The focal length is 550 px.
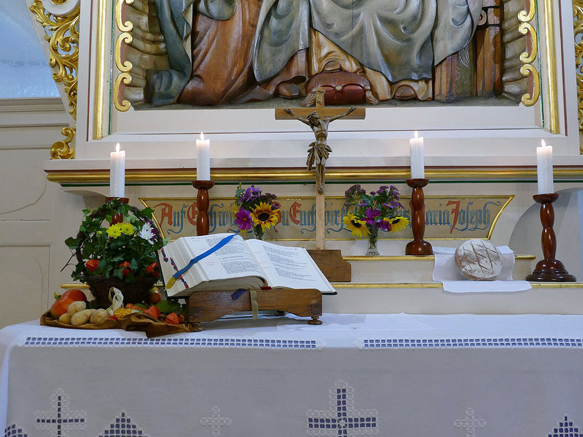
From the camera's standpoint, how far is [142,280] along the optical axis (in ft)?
5.33

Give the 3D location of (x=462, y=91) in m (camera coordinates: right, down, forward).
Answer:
(0.84, -0.62, 2.72)

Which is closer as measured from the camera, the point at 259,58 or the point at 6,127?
the point at 259,58

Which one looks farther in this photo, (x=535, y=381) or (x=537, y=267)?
(x=537, y=267)

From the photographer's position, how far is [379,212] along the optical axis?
7.20 feet

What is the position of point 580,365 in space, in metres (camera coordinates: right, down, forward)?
(0.68, 0.34, 1.30)

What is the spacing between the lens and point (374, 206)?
2.26 meters

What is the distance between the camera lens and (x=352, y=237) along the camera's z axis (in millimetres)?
2416

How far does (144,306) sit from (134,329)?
0.19m

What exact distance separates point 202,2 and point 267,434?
7.35ft

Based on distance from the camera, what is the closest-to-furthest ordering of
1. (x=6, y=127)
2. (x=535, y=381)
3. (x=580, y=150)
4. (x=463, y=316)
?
(x=535, y=381)
(x=463, y=316)
(x=580, y=150)
(x=6, y=127)

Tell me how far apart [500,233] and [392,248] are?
1.58 feet

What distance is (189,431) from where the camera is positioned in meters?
1.28

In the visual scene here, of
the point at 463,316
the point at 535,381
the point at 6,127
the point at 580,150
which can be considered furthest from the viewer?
the point at 6,127

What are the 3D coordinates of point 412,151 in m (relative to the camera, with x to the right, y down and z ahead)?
(0.51, -0.29, 2.35)

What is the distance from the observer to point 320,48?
2.76 m

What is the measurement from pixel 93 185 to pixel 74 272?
0.93m

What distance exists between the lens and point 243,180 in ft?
8.11

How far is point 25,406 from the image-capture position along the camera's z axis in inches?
51.6

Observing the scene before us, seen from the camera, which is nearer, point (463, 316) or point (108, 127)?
point (463, 316)

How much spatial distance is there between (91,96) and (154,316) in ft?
5.08

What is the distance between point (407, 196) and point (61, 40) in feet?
6.01

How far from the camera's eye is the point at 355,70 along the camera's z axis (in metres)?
2.73
